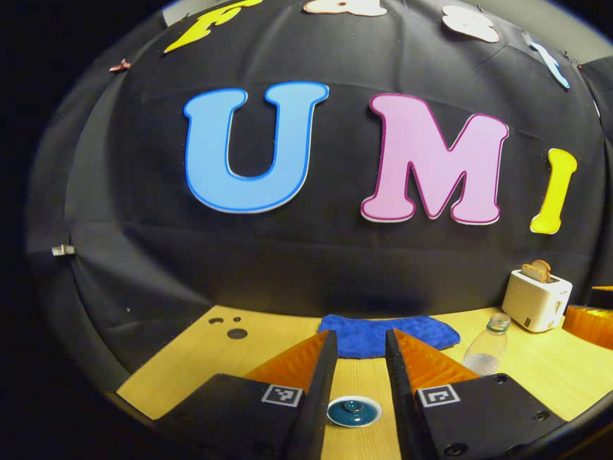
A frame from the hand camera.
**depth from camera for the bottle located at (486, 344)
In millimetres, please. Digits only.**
177

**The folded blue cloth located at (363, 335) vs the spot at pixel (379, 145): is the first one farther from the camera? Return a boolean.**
true

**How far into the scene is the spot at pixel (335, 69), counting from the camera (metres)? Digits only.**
0.359

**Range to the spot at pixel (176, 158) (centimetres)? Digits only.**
43.3

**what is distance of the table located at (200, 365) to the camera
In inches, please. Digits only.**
14.4

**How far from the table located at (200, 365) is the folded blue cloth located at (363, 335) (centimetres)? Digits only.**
39.8

